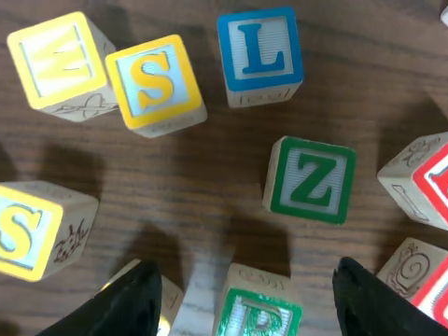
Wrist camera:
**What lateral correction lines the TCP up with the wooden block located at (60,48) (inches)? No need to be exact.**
Close to 3 inches to the left.

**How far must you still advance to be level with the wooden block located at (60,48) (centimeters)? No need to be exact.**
5 centimeters or so.

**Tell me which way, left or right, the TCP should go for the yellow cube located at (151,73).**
My answer: left.

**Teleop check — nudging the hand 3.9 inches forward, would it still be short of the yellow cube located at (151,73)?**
No.

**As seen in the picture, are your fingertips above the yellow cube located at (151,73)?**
No.

